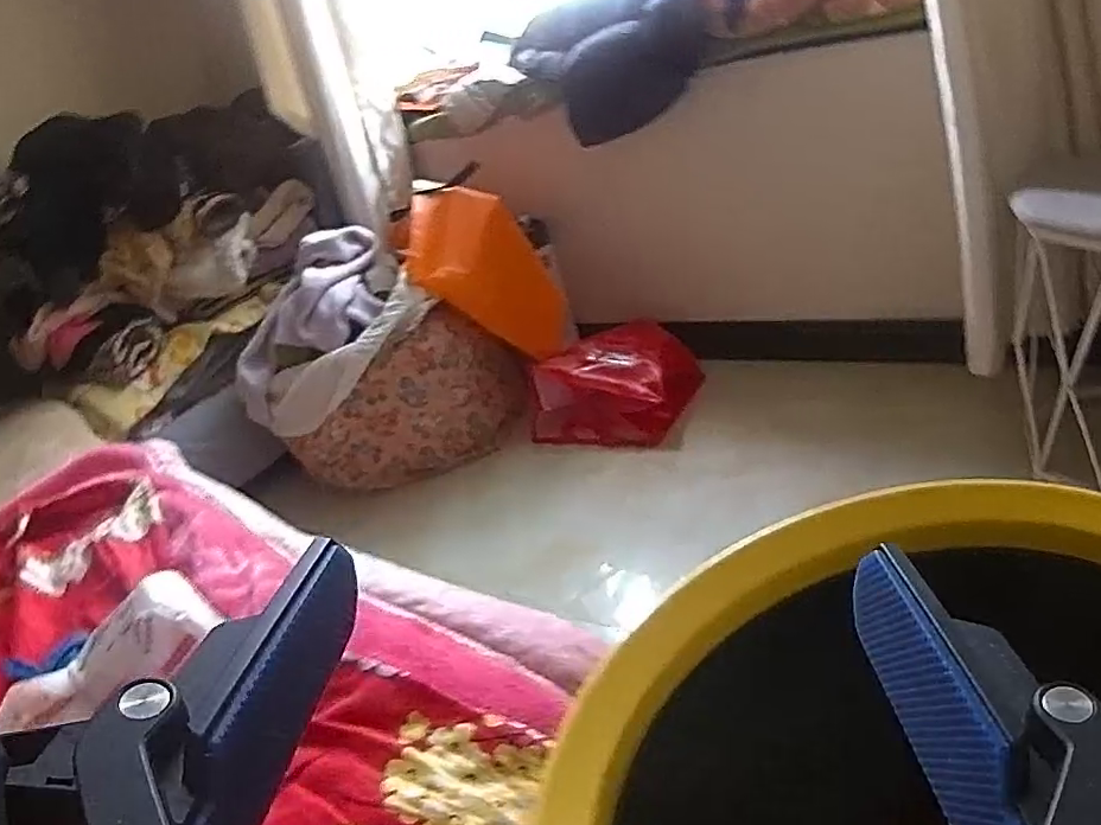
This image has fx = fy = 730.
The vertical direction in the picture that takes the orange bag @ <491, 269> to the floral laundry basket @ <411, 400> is down.
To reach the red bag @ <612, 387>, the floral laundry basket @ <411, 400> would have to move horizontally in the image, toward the right.
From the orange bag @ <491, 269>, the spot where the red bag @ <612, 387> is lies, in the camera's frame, 25.3 cm to the right, 24.4 cm down and 4.8 cm back.
